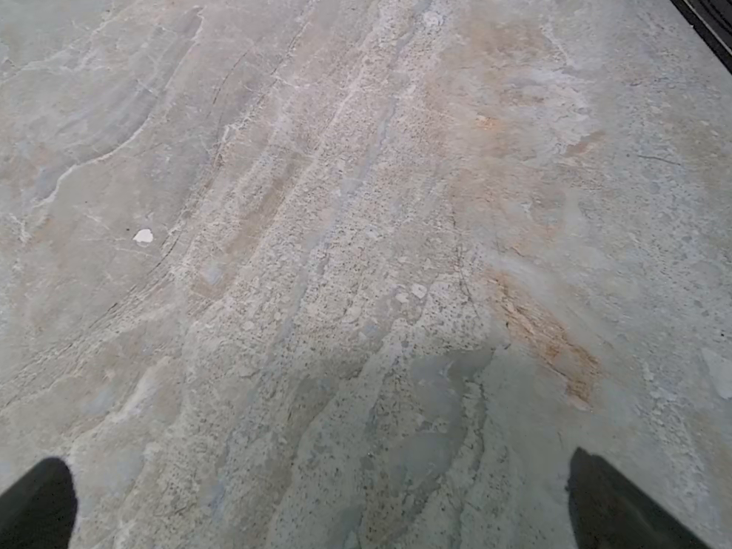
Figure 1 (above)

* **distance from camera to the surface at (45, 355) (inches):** 7.0
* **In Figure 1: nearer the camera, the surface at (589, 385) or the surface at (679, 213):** surface at (589, 385)
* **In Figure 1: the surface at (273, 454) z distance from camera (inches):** 6.7
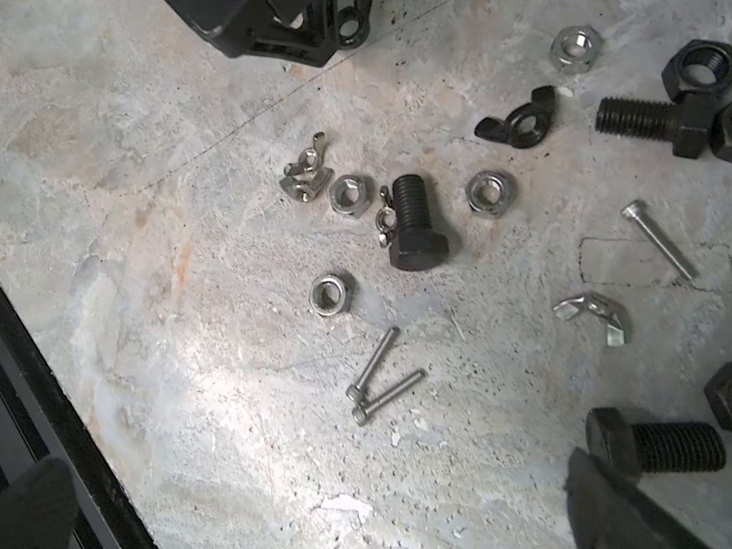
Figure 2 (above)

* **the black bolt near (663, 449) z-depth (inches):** 8.1
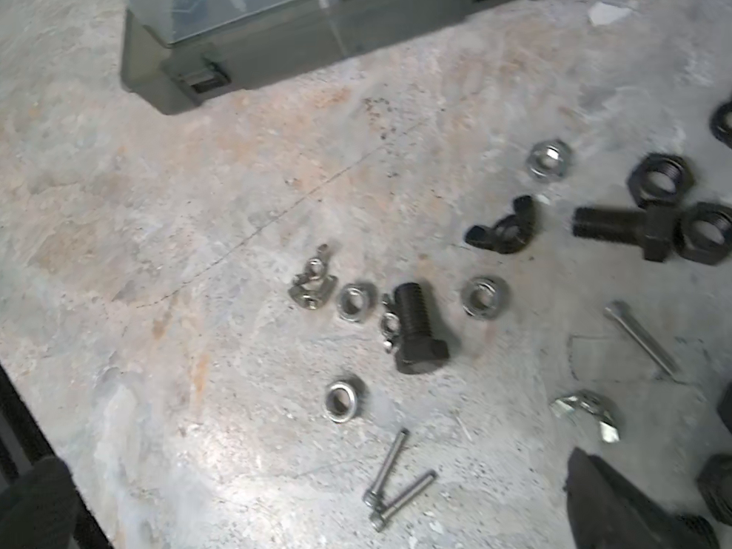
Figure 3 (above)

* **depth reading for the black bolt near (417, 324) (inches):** 10.4
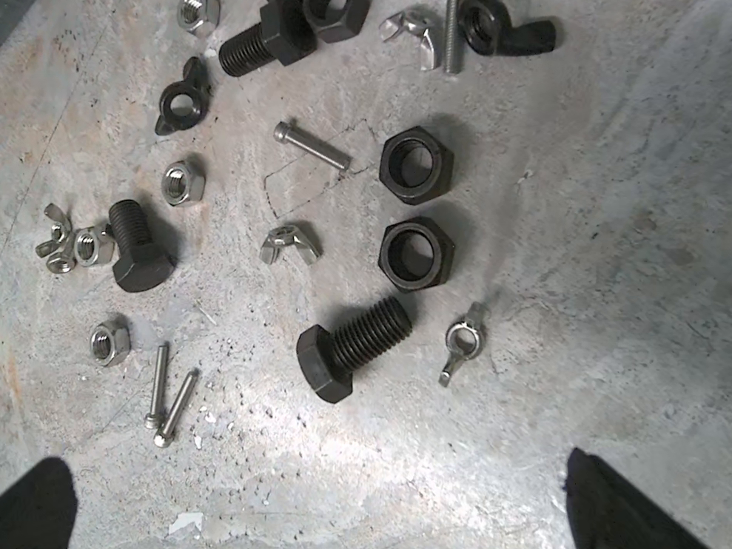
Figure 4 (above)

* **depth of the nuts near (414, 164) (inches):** 7.4
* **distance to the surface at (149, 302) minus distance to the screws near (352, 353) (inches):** 2.2
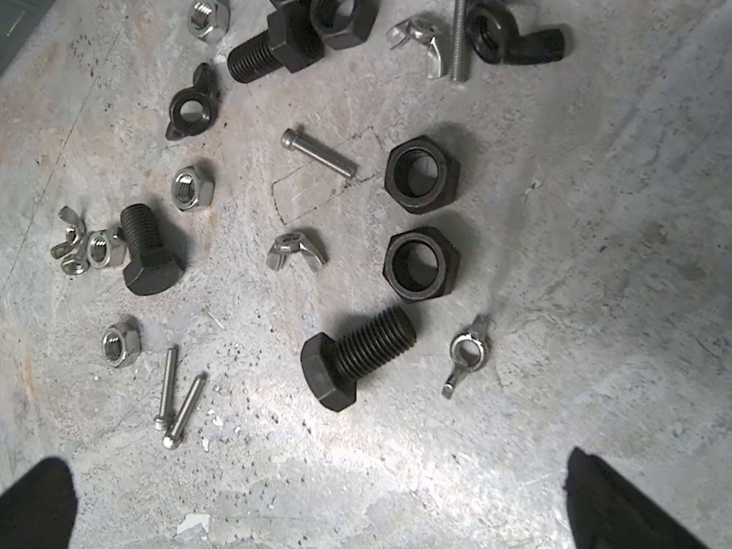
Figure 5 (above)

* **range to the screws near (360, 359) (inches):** 7.3
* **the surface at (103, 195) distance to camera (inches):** 10.2
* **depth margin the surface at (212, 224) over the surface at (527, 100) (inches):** 2.3
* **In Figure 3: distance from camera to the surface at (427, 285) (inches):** 11.2
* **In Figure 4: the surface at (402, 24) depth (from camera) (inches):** 7.2
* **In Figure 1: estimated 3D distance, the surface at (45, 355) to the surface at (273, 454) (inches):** 3.6
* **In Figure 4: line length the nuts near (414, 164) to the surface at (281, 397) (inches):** 4.2
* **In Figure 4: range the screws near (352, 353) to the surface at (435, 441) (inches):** 1.6
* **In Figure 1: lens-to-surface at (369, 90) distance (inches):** 10.6
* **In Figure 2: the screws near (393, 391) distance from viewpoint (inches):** 9.3
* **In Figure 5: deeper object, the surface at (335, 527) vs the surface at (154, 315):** surface at (154, 315)
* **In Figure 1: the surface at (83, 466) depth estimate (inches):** 6.4
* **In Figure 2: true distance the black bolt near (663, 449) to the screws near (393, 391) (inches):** 3.9
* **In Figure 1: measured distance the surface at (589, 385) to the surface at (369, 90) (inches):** 6.7
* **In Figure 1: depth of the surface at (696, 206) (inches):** 9.6
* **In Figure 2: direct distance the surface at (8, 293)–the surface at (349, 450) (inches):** 9.4
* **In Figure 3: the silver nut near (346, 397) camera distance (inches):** 11.0
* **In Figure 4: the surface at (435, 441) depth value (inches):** 7.6
